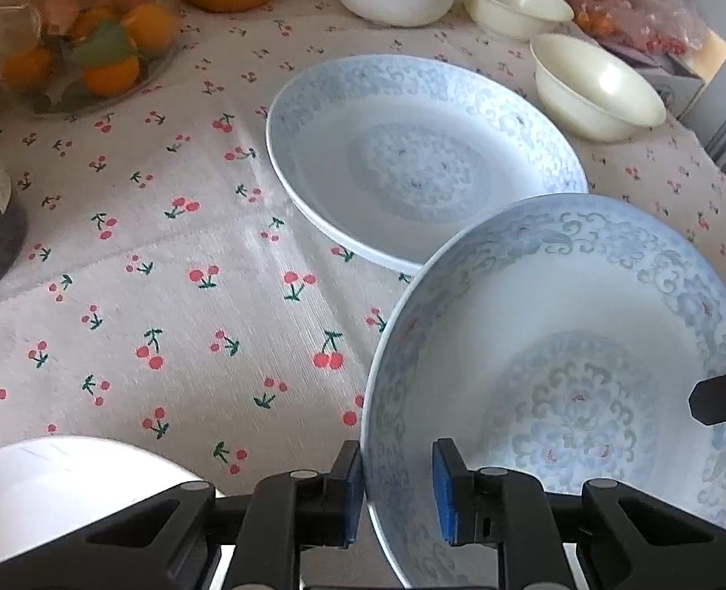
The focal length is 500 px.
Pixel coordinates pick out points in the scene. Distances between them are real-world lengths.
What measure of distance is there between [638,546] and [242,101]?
30.3 centimetres

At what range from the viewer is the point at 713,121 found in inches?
28.36

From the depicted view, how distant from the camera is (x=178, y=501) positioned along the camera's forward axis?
0.087m

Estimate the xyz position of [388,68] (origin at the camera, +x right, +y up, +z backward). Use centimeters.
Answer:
(1.4, 14.4, -29.3)

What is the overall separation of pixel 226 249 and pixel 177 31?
0.636 feet

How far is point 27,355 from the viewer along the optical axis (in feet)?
0.607

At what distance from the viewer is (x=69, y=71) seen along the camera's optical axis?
0.248 m

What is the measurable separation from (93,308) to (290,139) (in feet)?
0.423

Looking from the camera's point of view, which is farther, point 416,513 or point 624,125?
point 624,125

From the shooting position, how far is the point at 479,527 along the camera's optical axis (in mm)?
98

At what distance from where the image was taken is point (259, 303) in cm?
21.6

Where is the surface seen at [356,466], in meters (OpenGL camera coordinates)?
(-0.002, -0.043, -0.121)

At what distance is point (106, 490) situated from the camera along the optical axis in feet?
0.482

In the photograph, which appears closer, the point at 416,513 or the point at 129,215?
the point at 416,513

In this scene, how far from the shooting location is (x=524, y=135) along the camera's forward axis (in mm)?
289

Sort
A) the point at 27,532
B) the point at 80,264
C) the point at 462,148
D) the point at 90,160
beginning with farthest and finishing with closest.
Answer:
the point at 462,148 → the point at 90,160 → the point at 80,264 → the point at 27,532

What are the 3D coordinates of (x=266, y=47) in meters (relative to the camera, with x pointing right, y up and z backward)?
(-0.072, 0.182, -0.330)

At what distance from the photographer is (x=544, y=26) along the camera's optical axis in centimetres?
37.5

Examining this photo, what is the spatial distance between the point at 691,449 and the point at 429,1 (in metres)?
0.354

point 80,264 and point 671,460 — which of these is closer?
point 671,460

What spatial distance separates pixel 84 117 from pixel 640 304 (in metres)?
0.319

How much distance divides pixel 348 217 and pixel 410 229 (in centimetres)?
3.2

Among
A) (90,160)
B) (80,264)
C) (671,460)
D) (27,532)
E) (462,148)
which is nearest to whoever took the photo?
(27,532)
